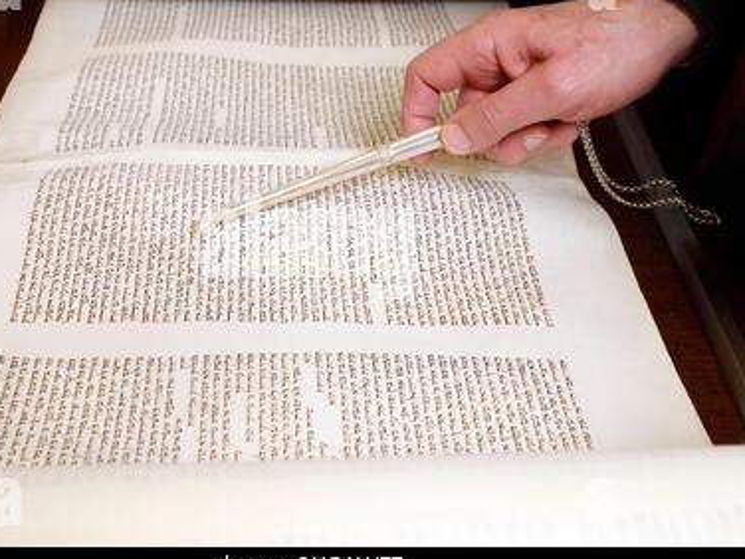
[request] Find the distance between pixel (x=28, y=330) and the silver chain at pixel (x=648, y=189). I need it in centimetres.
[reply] 27.4 cm
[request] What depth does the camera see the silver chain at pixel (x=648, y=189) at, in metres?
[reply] 0.561 m
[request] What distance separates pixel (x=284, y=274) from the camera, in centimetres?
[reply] 50.2 cm
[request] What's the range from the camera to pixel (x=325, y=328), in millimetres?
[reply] 482 mm
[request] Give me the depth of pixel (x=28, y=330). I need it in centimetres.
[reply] 47.9 cm
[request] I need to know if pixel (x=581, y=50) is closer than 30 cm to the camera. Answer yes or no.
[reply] No
